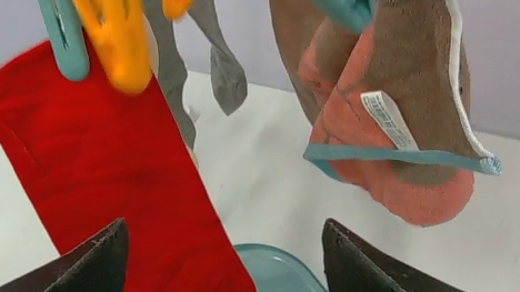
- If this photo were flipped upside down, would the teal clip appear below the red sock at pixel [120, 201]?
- yes
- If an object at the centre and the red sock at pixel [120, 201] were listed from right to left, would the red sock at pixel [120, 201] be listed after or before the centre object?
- after
